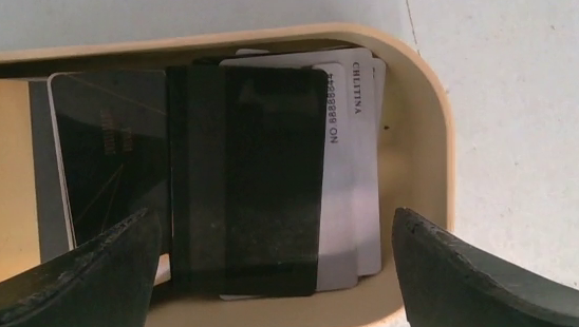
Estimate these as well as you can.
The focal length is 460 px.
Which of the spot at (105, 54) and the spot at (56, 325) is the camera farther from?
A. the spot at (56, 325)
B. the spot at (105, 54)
B
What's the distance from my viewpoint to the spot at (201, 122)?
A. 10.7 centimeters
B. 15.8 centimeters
B
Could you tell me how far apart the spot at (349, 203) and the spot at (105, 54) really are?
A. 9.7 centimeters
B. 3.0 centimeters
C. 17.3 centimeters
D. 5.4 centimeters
A
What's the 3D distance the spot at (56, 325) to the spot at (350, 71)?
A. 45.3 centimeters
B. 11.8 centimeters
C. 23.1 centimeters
B
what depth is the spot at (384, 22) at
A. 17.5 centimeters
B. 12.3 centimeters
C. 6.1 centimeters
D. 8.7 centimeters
A
